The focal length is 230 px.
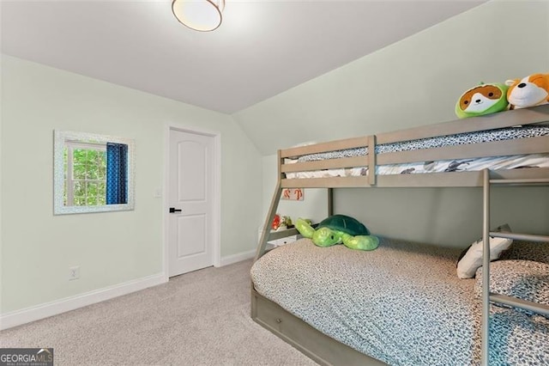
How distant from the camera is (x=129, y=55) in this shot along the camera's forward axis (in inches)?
78.5

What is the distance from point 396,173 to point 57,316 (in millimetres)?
3216

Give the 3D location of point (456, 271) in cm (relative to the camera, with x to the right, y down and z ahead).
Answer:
(120, 58, 150)

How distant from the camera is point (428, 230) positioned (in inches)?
92.8

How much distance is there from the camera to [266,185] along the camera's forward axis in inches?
160

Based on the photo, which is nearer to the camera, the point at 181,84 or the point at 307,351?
the point at 307,351

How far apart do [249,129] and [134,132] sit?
1.64 m

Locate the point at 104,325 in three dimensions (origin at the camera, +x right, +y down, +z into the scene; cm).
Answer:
(-150, 125, 201)

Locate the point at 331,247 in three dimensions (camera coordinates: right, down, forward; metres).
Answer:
(0.54, 0.60, 2.15)

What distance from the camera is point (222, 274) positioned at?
3.16 m

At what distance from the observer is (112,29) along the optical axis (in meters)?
1.66

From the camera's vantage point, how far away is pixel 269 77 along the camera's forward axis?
2408 mm

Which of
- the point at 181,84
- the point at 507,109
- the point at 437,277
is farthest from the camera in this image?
the point at 181,84

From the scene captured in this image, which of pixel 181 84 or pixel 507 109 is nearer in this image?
pixel 507 109

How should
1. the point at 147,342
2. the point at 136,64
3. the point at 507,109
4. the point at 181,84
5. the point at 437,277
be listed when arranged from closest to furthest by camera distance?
the point at 507,109
the point at 437,277
the point at 147,342
the point at 136,64
the point at 181,84

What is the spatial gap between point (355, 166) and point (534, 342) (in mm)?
1192

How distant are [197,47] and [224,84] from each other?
696mm

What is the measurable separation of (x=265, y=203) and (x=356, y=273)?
266 cm

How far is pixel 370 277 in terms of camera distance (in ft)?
4.83

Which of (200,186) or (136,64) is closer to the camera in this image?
(136,64)

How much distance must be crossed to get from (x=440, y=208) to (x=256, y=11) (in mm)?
2380

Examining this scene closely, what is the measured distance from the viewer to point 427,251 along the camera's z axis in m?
2.03

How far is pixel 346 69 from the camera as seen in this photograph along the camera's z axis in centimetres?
217
